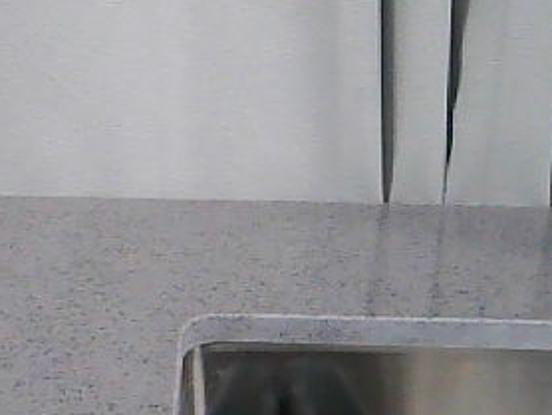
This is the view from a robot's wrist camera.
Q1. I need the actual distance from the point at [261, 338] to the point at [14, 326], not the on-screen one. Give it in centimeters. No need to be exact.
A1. It's about 11 centimeters.

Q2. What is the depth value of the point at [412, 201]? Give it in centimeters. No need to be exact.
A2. 62 centimeters or so.

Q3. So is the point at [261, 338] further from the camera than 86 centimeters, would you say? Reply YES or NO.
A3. NO

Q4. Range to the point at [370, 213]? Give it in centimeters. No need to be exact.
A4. It's roughly 60 centimeters from the lens.

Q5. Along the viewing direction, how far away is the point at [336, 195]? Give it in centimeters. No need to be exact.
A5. About 61 centimeters from the camera.

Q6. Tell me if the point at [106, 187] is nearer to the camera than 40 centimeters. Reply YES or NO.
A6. NO

